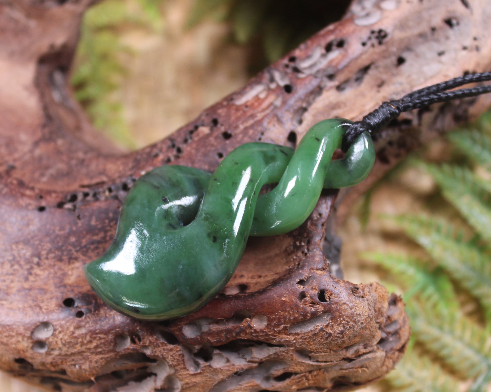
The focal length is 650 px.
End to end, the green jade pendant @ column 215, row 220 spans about 5 cm.
